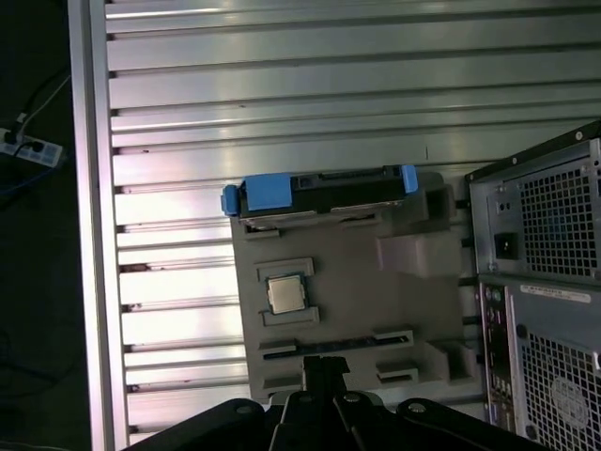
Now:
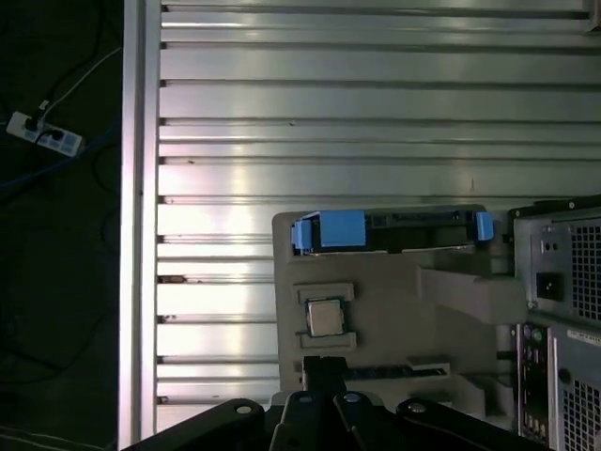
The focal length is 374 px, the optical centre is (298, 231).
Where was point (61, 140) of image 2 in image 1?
[42, 151]
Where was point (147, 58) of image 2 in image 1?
[94, 51]
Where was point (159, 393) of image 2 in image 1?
[128, 381]
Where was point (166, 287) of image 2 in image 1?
[129, 276]
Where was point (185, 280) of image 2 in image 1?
[148, 268]
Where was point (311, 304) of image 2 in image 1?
[271, 282]
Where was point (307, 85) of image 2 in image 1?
[255, 66]
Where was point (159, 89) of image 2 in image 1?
[108, 81]
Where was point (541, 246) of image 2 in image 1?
[496, 207]
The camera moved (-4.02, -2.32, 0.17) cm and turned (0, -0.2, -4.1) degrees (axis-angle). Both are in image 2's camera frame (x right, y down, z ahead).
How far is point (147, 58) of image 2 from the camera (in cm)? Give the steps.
In image 1: (94, 51)
Lens distortion: small
Without the rotation = (94, 51) rotated by (0, 0.2, 4.1) degrees = (109, 37)
Parallax in x = 109 − 147 = -38 px
Pixels from centre = 109 − 298 = -189 px
Depth = (focal length × move right − pixels from centre × move ahead) ÷ parallax = (374 × (-4.02) − (-189) × 0.17) ÷ (-38) = (-1503.48 − (-32.13)) ÷ (-38) = -1471.35 ÷ (-38) = 38.7 cm
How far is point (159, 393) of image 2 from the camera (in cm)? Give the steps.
In image 1: (128, 381)
Lens distortion: small
Without the rotation = (128, 381) rotated by (0, 0.2, 4.1) degrees = (119, 368)
Parallax in x = 119 − 159 = -40 px
Pixels from centre = 119 − 298 = -179 px
Depth = (focal length × move right − pixels from centre × move ahead) ÷ parallax = (374 × (-4.02) − (-179) × 0.17) ÷ (-40) = (-1503.48 − (-30.43)) ÷ (-40) = -1473.05 ÷ (-40) = 36.8 cm
